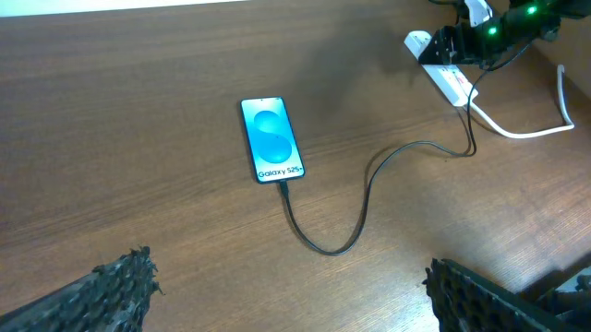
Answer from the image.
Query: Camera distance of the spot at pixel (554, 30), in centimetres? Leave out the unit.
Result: 44.3
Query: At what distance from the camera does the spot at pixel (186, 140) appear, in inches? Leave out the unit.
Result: 18.1
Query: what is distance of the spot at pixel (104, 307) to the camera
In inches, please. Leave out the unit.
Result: 2.9
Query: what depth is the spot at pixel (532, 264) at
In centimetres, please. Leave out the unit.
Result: 48.0
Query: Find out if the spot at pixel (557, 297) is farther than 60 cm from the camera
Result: No.
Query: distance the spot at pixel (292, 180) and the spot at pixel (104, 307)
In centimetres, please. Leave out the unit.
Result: 39.3
